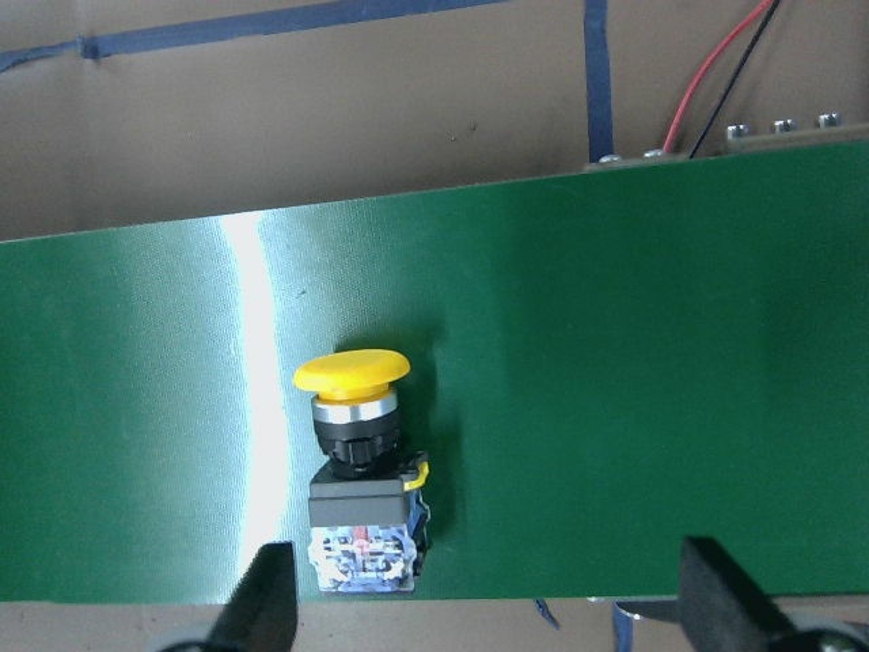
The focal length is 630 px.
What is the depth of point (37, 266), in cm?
24.4
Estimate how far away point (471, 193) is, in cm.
21.6
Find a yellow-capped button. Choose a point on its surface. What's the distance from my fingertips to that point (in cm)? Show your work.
Where the fingertips would meet: pixel (483, 553), depth ~ 16.0 cm
Yellow-capped button: pixel (348, 376), depth ~ 20.6 cm
Forward = object depth - fingertip depth = 20.6 - 16.0 = 4.6 cm
Right of the fingertips ~ -4.1 cm
Down from the fingertips ~ -4.1 cm
Distance = sqrt(forward**2 + right**2 + down**2) = sqrt(4.6**2 + (-4.1)**2 + (-4.1)**2) = 7.4 cm
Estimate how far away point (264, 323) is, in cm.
23.5
